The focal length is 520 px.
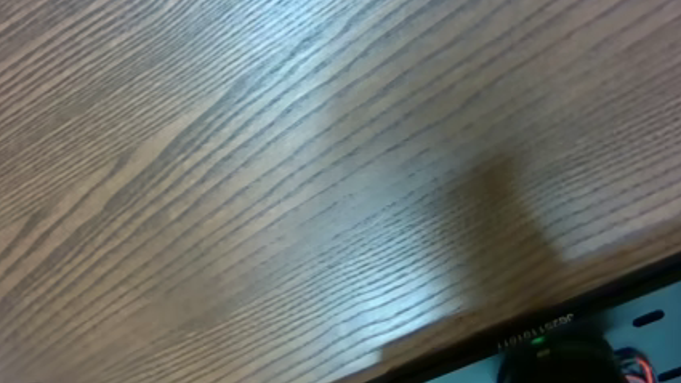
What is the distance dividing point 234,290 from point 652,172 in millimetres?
243

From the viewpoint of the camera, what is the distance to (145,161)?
0.29 meters

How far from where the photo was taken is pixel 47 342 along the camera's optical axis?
1.112ft

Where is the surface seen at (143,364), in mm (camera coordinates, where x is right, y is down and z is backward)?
(-136, 119, -341)

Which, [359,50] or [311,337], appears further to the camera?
[311,337]

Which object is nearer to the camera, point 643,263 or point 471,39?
point 471,39

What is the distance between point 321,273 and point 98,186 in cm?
14.4

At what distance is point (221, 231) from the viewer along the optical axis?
0.31m

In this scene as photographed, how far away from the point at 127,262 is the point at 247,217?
0.281ft

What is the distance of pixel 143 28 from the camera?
0.27m

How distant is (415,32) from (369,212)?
0.323 feet

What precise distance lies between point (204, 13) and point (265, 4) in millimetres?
32

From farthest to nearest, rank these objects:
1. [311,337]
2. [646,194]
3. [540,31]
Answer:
[311,337], [646,194], [540,31]

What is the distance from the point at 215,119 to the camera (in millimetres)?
286

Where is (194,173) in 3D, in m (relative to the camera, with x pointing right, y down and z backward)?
(-0.085, -0.010, -0.297)

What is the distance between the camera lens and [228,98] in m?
0.28

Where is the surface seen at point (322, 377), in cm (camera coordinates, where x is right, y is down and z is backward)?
(-1.2, 12.3, -33.7)

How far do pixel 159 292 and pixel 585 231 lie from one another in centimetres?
25.6

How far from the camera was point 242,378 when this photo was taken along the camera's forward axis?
13.41 inches

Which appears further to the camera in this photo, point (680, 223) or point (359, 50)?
point (680, 223)

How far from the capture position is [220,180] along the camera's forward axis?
0.974 feet

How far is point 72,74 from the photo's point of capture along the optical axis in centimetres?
28.1

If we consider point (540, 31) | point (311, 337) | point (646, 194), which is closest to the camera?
point (540, 31)
